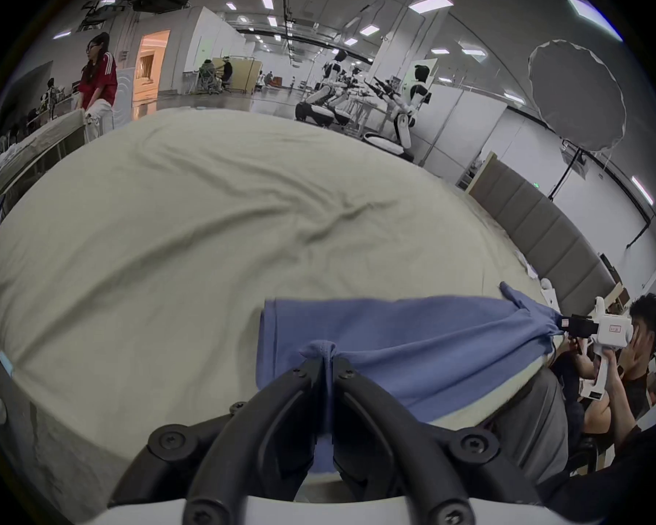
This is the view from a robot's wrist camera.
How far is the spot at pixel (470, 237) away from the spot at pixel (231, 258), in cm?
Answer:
Around 62.6 cm.
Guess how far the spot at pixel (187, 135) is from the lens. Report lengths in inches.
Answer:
Around 15.7 in.
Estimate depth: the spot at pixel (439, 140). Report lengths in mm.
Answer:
Around 2823 mm.
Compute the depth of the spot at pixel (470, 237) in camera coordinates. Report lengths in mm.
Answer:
Around 526 mm.
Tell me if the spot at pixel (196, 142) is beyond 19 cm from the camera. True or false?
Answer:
True.
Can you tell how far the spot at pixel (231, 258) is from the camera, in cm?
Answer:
Around 19.3 cm.
